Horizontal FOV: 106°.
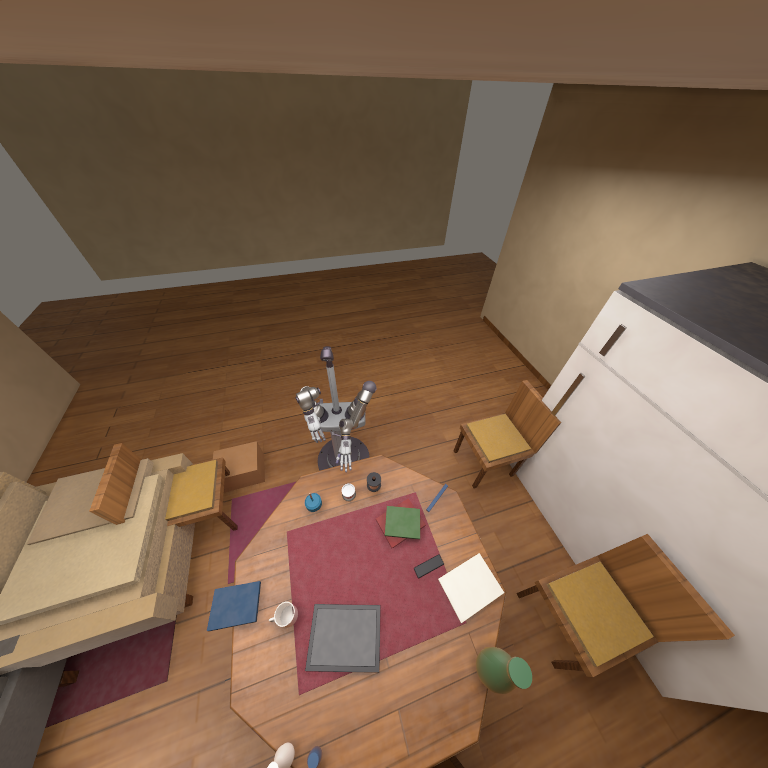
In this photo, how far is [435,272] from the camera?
6.041m

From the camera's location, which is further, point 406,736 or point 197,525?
point 197,525

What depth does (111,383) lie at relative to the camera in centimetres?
369.2

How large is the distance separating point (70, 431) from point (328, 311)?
355.5cm

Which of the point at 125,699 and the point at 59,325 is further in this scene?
the point at 59,325

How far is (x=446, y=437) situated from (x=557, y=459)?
1.141 m

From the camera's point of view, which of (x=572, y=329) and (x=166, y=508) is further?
(x=572, y=329)

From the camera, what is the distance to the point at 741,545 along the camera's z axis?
136.7cm

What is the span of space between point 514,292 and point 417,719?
4.271 metres

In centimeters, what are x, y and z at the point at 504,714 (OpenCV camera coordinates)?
(77.3, 212.0, 184.0)

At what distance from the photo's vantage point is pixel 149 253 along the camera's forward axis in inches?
212.33

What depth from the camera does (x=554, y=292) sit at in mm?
3408

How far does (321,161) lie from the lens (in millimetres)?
5192

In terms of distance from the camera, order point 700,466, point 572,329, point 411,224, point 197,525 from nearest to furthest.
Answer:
point 700,466
point 197,525
point 572,329
point 411,224

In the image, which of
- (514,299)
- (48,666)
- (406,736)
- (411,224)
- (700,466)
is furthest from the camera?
(411,224)

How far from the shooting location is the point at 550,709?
1860mm

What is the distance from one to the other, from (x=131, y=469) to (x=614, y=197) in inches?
180.30

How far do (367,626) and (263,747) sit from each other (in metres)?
1.143

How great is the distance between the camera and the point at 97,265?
5286 mm

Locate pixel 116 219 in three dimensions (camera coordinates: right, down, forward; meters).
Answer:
(-4.585, -2.820, 4.916)

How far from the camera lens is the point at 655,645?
1.885 meters

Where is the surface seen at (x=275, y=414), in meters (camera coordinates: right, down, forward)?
(-1.293, 0.364, 3.419)

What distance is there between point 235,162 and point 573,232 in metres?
5.326
